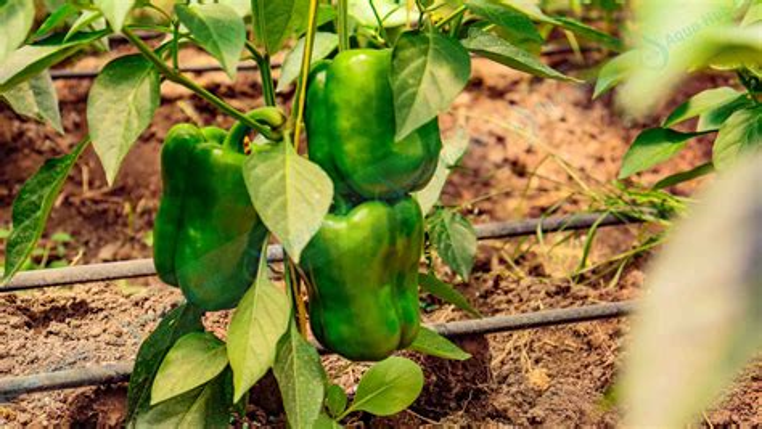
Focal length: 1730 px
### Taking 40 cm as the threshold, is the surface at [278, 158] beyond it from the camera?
yes

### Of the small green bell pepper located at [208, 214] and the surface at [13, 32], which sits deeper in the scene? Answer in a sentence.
Of the pair the small green bell pepper located at [208, 214] and the surface at [13, 32], the one farther out is the small green bell pepper located at [208, 214].

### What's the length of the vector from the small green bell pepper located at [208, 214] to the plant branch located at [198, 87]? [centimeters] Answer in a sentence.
distance from the small green bell pepper located at [208, 214] to the plant branch located at [198, 87] is roughly 8.9 cm

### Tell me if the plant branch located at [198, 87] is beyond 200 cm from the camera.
no

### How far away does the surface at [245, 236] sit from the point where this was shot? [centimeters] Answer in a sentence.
The surface at [245, 236] lies at roughly 92.6 cm from the camera.

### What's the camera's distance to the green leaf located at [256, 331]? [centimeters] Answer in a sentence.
The distance from the camera to the green leaf located at [256, 331] is 86.9 cm.

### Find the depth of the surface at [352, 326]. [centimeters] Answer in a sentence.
Measured from the camera, the surface at [352, 326] is 92.8 cm away.

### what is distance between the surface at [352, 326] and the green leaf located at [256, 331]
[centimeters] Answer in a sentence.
The distance of the surface at [352, 326] from the green leaf located at [256, 331] is about 7.6 cm.

